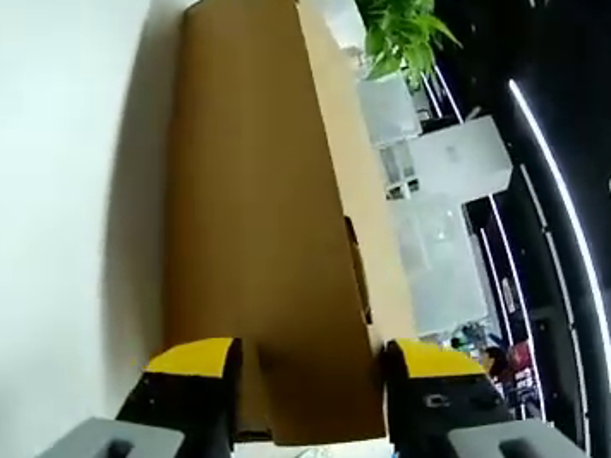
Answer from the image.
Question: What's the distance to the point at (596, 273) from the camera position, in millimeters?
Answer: 2785 millimeters

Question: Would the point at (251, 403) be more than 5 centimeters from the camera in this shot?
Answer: yes

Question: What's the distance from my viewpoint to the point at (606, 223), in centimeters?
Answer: 245.2 centimeters

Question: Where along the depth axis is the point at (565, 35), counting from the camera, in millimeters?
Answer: 2144 millimeters

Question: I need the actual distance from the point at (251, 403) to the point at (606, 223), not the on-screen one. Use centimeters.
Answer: 360.6 centimeters

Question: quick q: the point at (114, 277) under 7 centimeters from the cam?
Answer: no

